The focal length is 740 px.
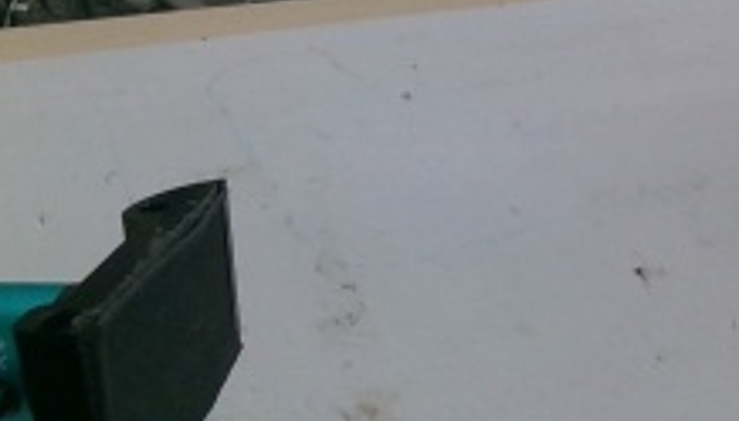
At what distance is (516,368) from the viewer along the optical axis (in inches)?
9.70

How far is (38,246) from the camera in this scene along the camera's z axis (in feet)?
0.926

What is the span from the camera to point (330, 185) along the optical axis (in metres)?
0.323

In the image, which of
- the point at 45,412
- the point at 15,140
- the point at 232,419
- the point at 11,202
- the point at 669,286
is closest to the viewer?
the point at 45,412

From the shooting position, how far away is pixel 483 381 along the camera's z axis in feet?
0.789

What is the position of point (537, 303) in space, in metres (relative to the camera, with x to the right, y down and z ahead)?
(0.063, 0.035, 0.271)

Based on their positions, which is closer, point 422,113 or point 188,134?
point 188,134

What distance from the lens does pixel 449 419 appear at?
0.752ft

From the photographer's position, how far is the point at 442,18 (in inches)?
18.56

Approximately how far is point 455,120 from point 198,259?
0.965ft

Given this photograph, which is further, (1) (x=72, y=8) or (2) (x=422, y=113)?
(1) (x=72, y=8)

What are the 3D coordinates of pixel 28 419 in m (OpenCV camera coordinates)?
(-0.034, 0.021, 0.077)

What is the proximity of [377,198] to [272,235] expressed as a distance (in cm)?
4.9

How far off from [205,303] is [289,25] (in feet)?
1.287

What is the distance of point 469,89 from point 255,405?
0.741 ft

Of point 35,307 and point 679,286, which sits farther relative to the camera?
point 679,286

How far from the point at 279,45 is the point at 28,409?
368 mm

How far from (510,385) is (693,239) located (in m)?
0.122

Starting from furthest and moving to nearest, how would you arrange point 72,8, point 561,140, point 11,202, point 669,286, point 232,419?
point 72,8
point 561,140
point 11,202
point 669,286
point 232,419

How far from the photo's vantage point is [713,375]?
9.72 inches

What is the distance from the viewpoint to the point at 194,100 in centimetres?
37.2

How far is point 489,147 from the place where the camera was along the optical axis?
1.157 ft

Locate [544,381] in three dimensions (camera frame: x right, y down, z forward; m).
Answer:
(0.058, 0.057, 0.242)
